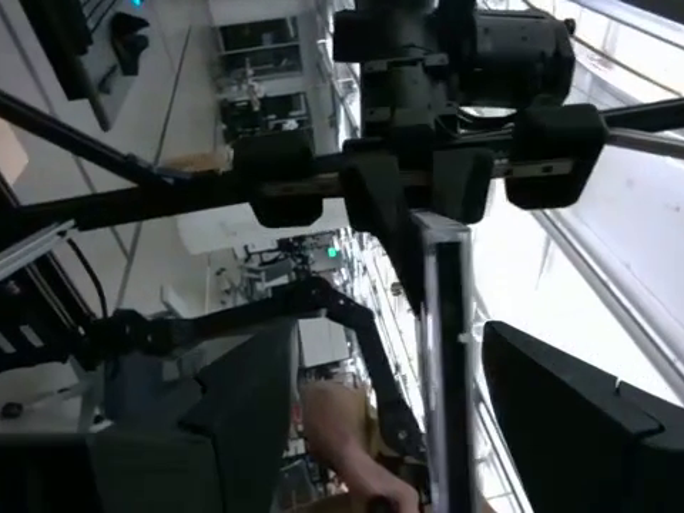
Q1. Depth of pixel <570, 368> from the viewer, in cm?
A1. It's about 7.9 cm away.

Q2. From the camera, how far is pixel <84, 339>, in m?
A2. That's 0.698 m.

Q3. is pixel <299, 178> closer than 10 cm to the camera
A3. No.

